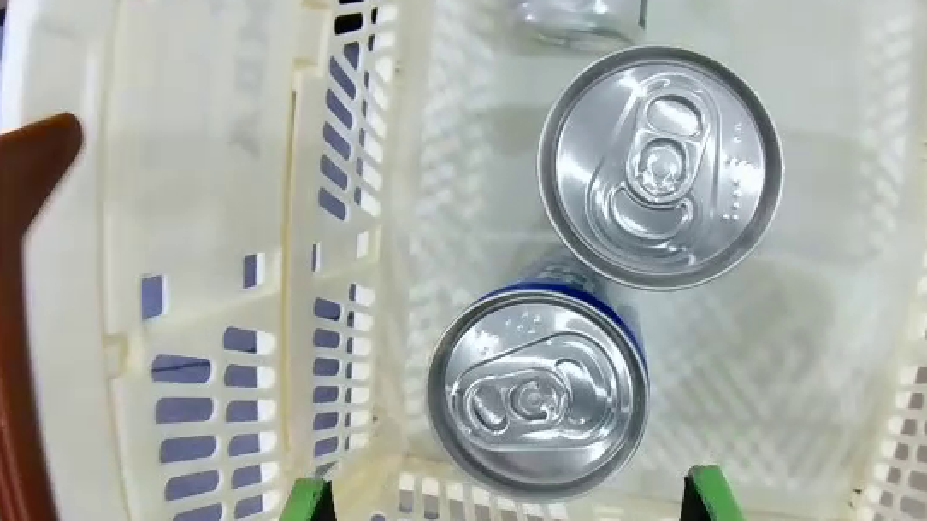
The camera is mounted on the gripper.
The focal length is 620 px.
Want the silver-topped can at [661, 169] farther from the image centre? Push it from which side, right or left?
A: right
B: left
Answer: B
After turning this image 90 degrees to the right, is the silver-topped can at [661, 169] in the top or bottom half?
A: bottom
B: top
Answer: A
